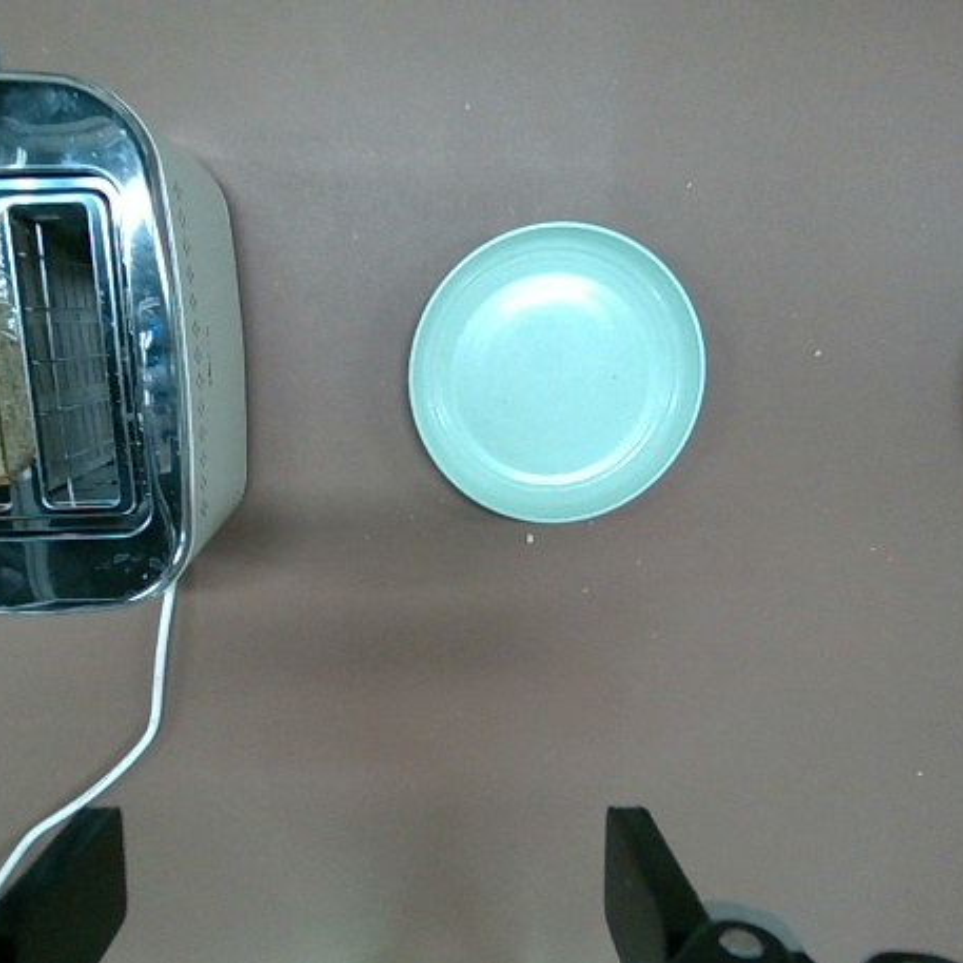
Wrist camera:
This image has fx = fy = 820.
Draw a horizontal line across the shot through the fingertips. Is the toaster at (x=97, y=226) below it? no
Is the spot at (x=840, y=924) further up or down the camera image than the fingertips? down
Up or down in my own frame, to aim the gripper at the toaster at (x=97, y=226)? up
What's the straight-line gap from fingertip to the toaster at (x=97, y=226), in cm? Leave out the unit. 30.5
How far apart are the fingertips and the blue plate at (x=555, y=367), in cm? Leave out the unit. 44.1
